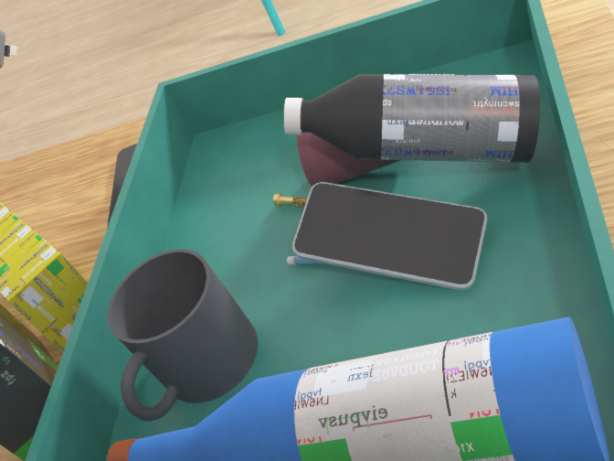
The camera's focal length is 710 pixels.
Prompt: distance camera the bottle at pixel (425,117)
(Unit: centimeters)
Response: Approximately 54.6 cm.

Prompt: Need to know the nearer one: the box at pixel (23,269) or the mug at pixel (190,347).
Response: The mug is closer to the camera.

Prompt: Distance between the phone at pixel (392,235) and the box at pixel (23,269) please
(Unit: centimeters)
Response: About 31.8 cm, straight-line.

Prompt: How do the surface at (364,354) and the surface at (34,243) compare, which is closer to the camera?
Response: Looks like the surface at (364,354).

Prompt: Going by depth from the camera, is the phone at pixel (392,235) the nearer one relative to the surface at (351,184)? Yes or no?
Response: Yes

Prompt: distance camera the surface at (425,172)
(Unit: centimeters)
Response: It's about 64.1 cm away.

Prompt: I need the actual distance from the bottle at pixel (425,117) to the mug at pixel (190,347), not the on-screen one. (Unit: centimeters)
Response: That's roughly 24.6 cm.

